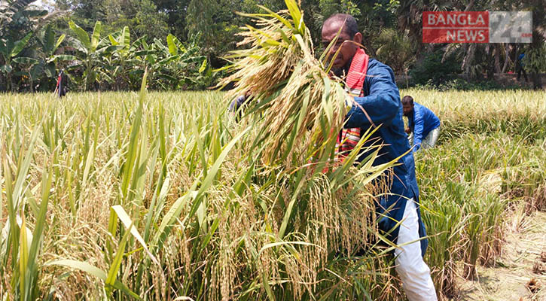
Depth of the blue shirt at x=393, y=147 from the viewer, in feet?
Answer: 10.5 ft.
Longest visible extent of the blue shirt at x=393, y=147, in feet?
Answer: 3.7 ft.
